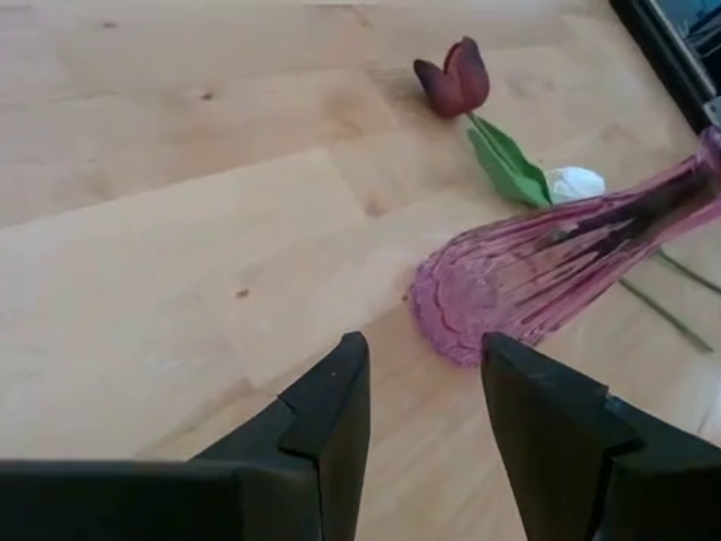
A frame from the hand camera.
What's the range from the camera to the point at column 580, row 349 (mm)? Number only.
307
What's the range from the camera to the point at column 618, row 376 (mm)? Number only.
316
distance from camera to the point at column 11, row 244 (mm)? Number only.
173
